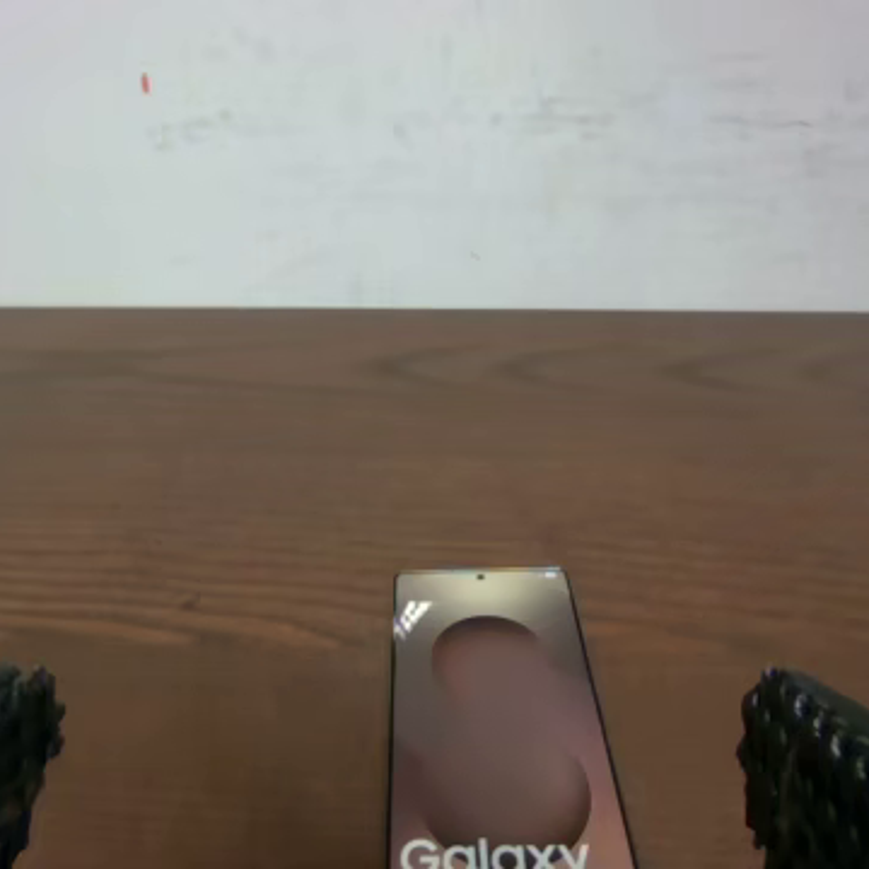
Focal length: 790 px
L/R of the phone seen at x=503, y=785 w.r.t. gripper	right
camera range to the phone seen at x=503, y=785	10.4 in
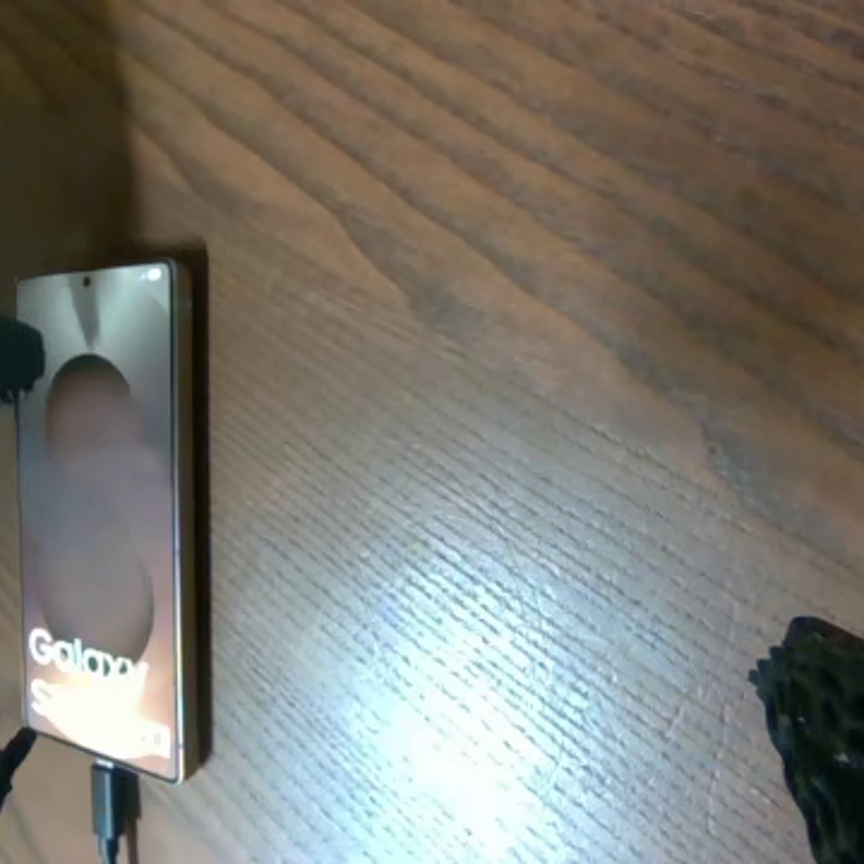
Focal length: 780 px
L/R of the phone seen at x=106, y=411 w.r.t. gripper	left
camera range to the phone seen at x=106, y=411	9.6 in
